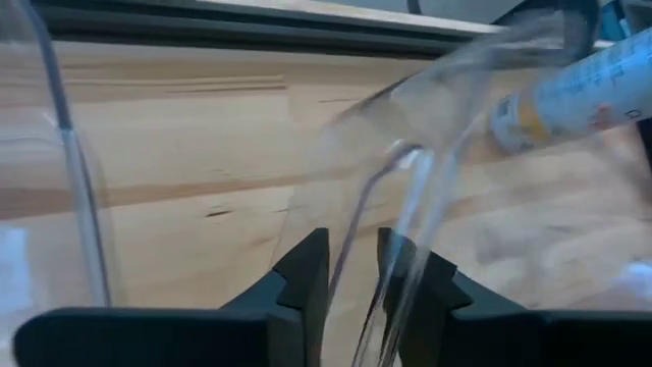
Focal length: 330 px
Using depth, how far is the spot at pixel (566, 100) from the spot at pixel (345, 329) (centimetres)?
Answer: about 23.4 centimetres
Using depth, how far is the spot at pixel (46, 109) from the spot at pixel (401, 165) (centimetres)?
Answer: about 22.5 centimetres
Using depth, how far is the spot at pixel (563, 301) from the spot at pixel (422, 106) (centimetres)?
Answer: about 23.0 centimetres
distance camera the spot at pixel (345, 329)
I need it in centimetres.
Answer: about 21.8 centimetres
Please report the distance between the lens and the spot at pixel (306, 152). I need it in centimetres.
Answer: about 22.9 centimetres
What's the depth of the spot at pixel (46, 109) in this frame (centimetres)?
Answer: about 17.2 centimetres
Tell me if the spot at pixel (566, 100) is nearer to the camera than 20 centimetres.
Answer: no
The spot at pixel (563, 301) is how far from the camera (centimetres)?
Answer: about 31.0 centimetres
